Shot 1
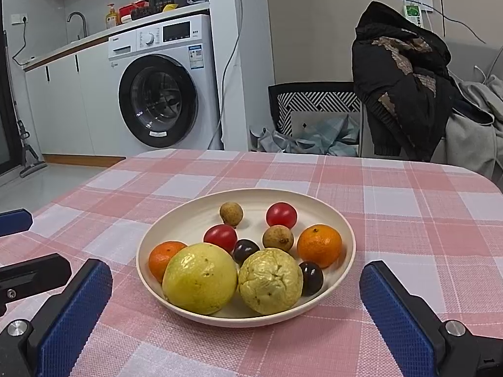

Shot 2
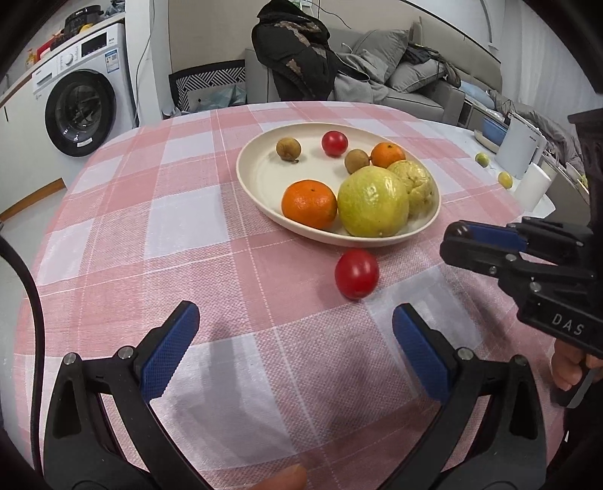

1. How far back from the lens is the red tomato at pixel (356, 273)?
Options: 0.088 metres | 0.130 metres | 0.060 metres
0.130 metres
